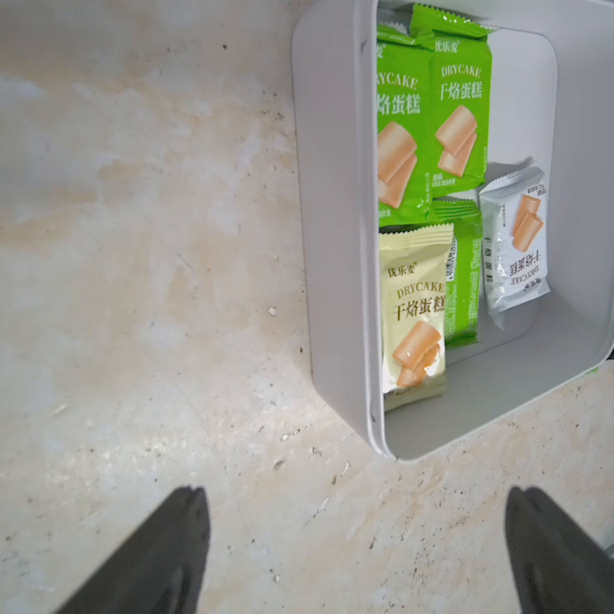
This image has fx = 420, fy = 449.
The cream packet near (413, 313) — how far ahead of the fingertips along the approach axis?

100 mm.

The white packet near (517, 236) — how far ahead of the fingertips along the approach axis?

161 mm.

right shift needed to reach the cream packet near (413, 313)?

Yes.

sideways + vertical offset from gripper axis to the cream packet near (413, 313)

34 mm to the right and 23 mm down.

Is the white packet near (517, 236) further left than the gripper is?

No.

